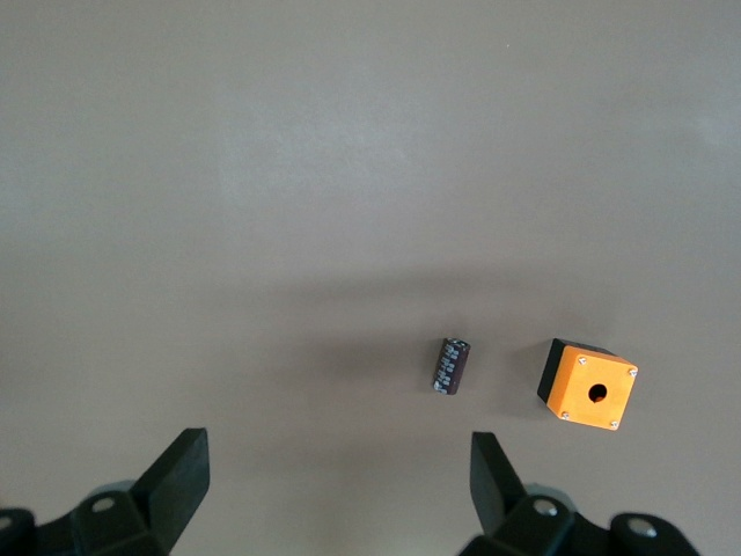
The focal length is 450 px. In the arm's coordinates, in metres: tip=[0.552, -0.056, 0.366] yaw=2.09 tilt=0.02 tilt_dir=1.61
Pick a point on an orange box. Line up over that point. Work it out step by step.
Orange box: pixel (587, 387)
Going straight down, the gripper lands at: (355, 292)
Gap right in the picture ≈ 0.251 m
Gap up in the picture ≈ -0.101 m
Picture right, in the arm's axes = (cos(yaw), sin(yaw)) = (cos(2.09), sin(2.09)) = (-0.496, 0.868)
Picture up, in the arm's axes = (-sin(yaw), cos(yaw)) = (-0.868, -0.496)
Move = gap right × picture right + gap up × picture up = 0.251 × (-0.496, 0.868) + (-0.101) × (-0.868, -0.496) = (-0.037, 0.268) m
Target = tip + move = (0.552, -0.056) + (-0.037, 0.268) = (0.515, 0.212) m
Length of the move = √((-0.037)² + 0.268²) = 0.271 m
Lined up before the move (within 0.02 m)? 0.271 ≥ 0.02, so no
